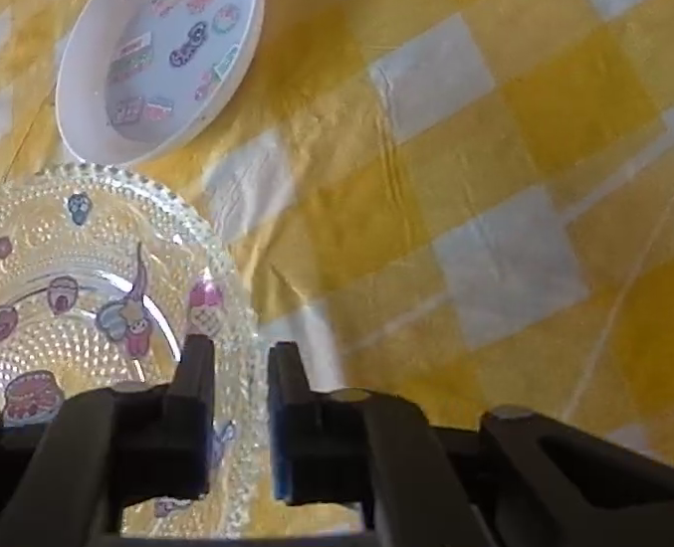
Camera-wise, point (606, 425) or point (309, 176), which is closer? -> point (606, 425)
How do point (11, 285) and point (670, 91) compare, which is closer to the camera? -> point (670, 91)
From this vantage point, how far off is point (534, 318) (m)? -> 0.166 metres
